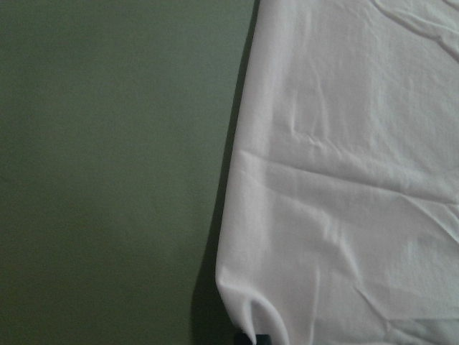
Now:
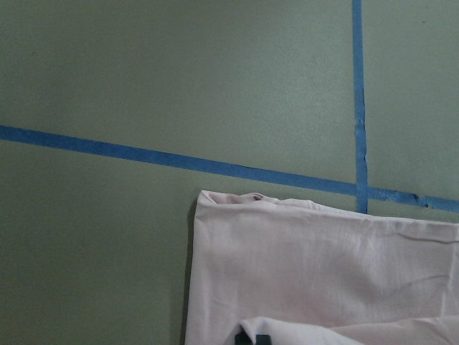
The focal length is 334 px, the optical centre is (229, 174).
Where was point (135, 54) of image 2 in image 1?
out of view
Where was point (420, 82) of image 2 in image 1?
out of view
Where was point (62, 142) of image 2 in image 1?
out of view
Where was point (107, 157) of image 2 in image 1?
out of view
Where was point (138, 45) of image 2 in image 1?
out of view
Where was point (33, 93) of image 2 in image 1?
out of view
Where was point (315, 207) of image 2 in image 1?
out of view
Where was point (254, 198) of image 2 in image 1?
out of view
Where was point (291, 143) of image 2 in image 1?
out of view
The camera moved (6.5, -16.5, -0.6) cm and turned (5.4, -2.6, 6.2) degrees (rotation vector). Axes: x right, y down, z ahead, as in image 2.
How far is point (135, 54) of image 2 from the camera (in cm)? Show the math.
In image 1: out of view, so can't triangulate
Estimated depth ≈ 26.1 cm
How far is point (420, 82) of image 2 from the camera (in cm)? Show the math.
In image 1: out of view, so can't triangulate
Estimated depth ≈ 30.8 cm
